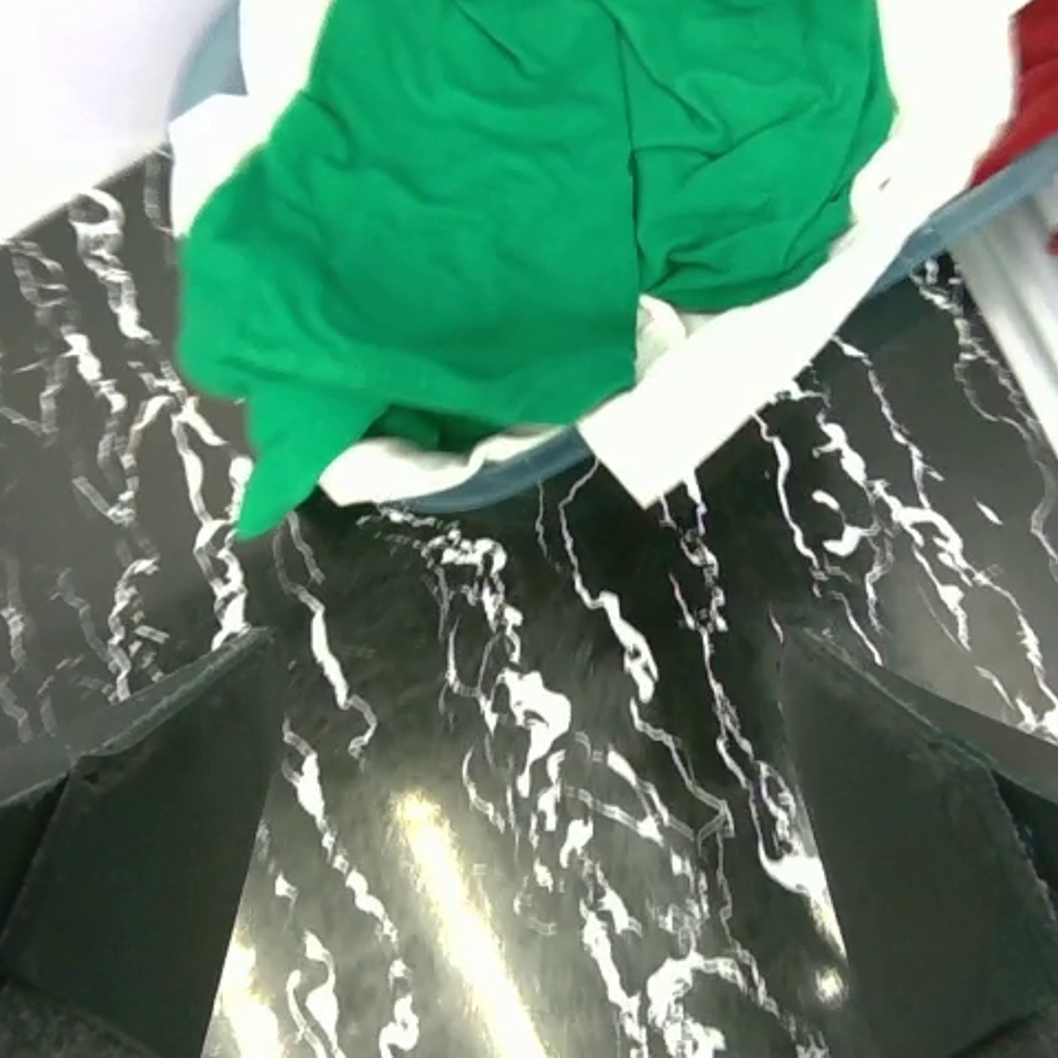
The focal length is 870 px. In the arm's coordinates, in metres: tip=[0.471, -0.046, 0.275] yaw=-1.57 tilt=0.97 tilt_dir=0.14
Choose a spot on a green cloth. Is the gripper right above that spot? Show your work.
Green cloth: at (426, 263)
Spot straight below the gripper: (648, 624)
Error right in the picture ≈ -0.081 m
Error up in the picture ≈ 0.149 m
Picture right, in the arm's axes = (cos(yaw), sin(yaw)) = (cos(-1.57), sin(-1.57)) = (0.001, -1.000)
Picture up, in the arm's axes = (-sin(yaw), cos(yaw)) = (1.000, 0.001)
Move = error right · picture right + error up · picture up = -0.081 · (0.001, -1.000) + 0.149 · (1.000, 0.001) = (0.149, 0.081) m
New position = tip + move = (0.471, -0.046) + (0.149, 0.081) = (0.620, 0.035) m
Distance to move = √(0.149² + 0.081²) = 0.170 m
Lined up (within 0.02 m)? 0.170 ≥ 0.02, so no
